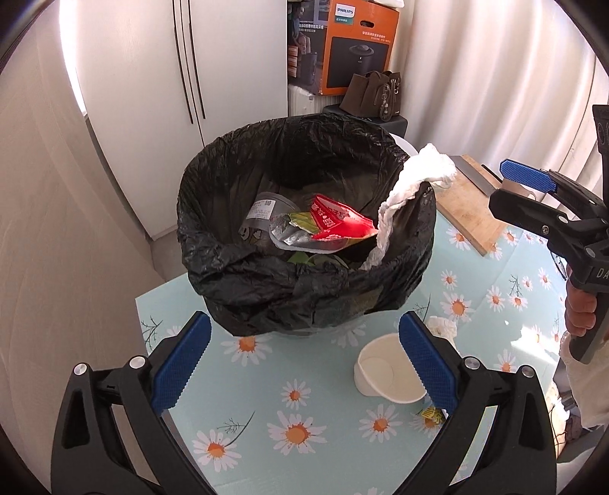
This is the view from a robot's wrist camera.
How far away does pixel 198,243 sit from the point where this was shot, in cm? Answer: 13.5 cm
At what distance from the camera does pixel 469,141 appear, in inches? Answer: 31.4 in
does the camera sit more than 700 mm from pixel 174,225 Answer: yes
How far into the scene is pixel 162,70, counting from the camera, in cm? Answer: 63.8 cm
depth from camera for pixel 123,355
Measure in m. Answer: 0.427 m
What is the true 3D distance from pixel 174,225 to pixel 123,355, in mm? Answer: 1015 mm
